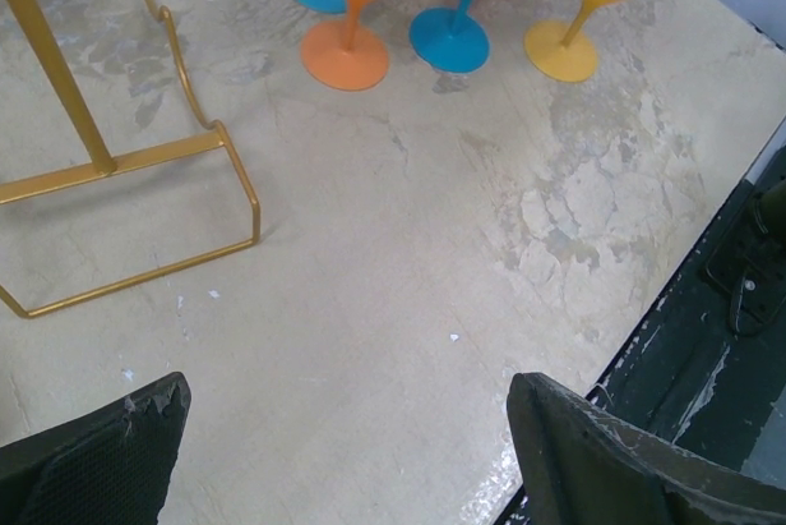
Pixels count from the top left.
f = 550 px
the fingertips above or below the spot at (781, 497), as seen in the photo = Above
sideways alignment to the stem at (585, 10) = Right 176 millimeters
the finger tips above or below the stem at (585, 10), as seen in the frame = Below
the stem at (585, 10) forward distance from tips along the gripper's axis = 408 millimeters
